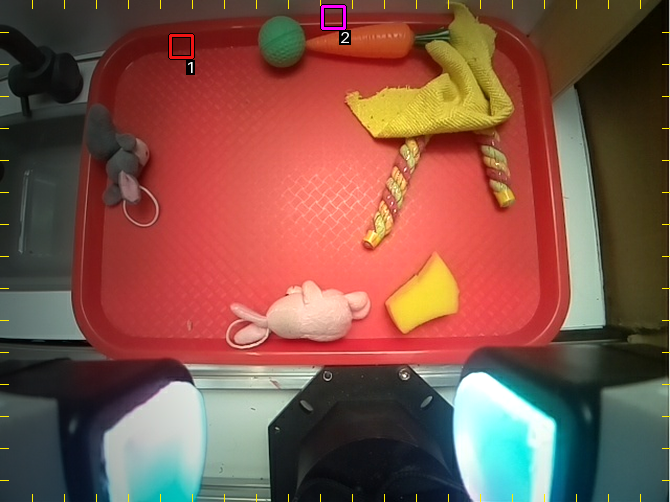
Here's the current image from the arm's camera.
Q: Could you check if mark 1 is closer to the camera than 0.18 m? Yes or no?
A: no
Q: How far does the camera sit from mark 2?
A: Somewhere near 0.302 m.
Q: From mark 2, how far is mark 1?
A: About 0.149 m, straight-line.
